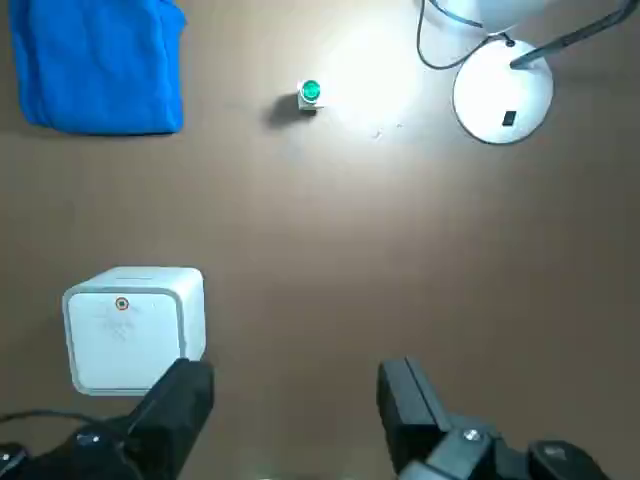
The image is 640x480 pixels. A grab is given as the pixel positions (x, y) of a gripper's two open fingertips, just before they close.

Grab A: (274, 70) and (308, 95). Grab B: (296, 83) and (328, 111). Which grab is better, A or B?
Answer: B

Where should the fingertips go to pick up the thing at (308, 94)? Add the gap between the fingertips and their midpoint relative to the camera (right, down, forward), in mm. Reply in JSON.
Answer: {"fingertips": [[291, 95], [332, 96]], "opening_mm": 53, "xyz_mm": [-15, -191, 497]}

